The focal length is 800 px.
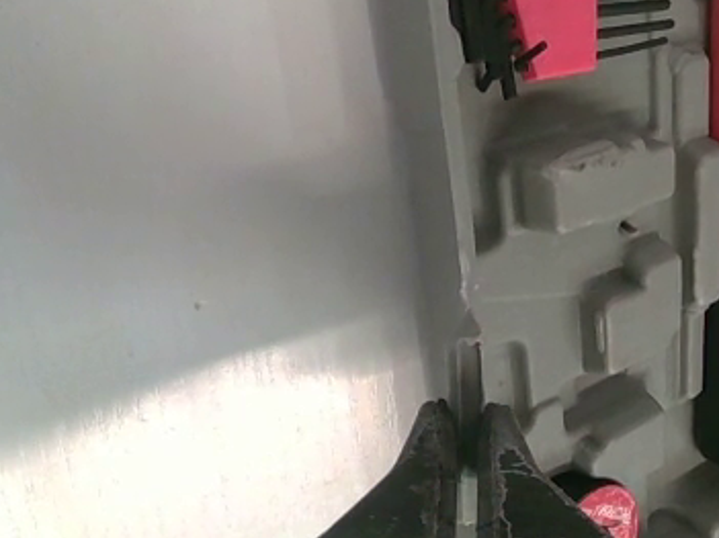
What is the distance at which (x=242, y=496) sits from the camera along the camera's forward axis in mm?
168

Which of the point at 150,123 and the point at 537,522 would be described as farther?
the point at 150,123

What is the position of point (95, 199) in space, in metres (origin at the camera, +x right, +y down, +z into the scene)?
(-0.043, -0.011, 0.140)

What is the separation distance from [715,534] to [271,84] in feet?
0.596

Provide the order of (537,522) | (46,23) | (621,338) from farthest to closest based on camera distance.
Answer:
(621,338) > (46,23) > (537,522)

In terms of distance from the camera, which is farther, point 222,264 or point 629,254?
point 629,254

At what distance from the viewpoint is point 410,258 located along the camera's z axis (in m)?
0.172

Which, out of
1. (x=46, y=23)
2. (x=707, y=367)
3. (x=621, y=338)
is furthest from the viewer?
(x=707, y=367)

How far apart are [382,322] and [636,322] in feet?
0.205

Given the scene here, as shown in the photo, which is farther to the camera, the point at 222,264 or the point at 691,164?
the point at 691,164

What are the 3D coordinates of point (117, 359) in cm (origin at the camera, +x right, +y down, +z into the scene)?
(-4.2, 1.6, 14.8)

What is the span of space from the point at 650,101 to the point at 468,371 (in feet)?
0.290

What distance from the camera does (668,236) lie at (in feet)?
0.630

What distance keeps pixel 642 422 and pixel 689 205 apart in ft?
0.189

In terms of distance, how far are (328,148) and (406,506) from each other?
82 millimetres

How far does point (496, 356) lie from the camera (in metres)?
0.176

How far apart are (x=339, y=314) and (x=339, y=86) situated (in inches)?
1.78

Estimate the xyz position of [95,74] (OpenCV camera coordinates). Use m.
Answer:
(-0.041, -0.030, 0.135)

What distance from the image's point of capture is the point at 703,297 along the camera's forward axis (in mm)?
197

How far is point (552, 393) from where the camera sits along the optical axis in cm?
18.7

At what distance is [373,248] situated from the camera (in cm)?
16.7

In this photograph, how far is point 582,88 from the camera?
17.4cm

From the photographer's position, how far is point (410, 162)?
162mm
